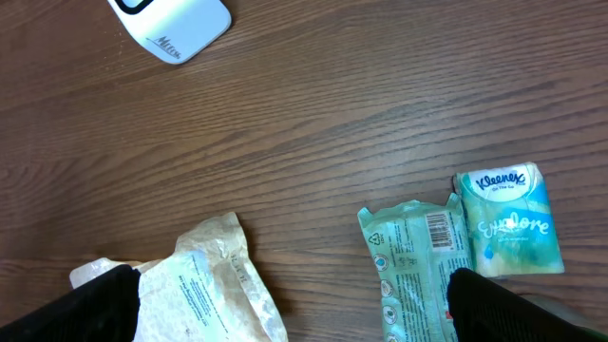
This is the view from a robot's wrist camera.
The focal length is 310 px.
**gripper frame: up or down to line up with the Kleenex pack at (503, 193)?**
It's down.

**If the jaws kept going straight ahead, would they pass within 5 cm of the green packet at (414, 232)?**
No

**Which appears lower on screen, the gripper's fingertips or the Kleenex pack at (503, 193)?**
The gripper's fingertips are lower in the image.

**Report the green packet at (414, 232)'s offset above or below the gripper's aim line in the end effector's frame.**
Move 6.8 cm down.

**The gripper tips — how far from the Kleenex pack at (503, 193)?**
I estimate 18.1 cm.

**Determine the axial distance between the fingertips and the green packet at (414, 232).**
The green packet at (414, 232) is 12.0 cm ahead.

